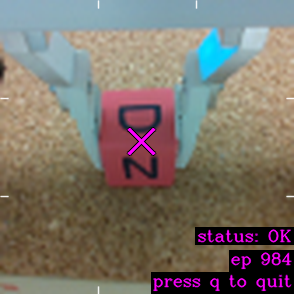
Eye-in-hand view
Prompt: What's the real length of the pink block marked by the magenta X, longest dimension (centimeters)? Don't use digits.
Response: five centimetres

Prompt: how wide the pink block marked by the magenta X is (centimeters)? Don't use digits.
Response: three centimetres

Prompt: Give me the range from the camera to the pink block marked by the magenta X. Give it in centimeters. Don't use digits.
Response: sixteen centimetres

